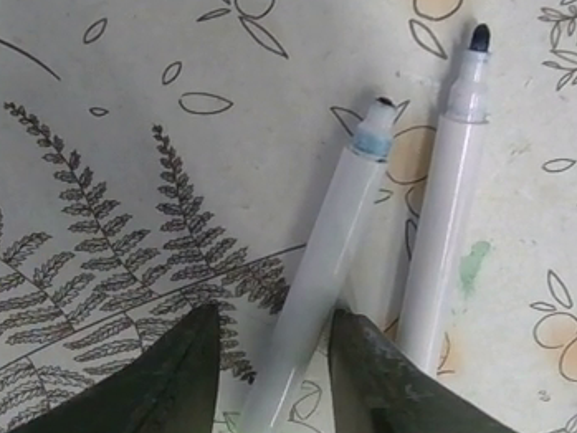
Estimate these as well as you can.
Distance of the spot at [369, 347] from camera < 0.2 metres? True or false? True
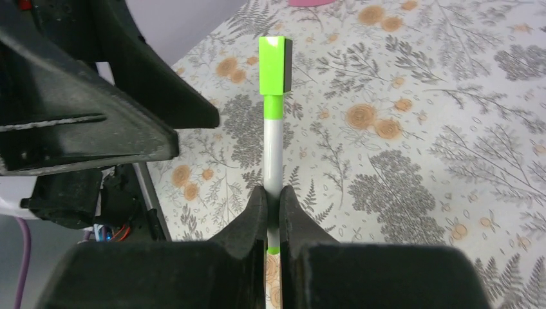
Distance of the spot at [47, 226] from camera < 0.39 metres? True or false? False
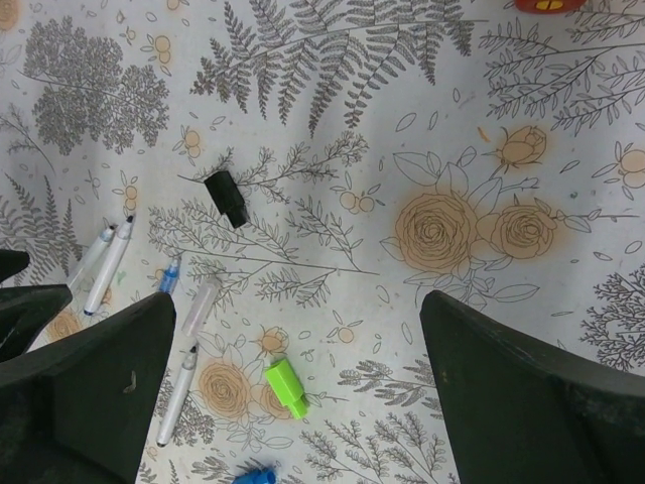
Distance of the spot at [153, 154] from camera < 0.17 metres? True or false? False
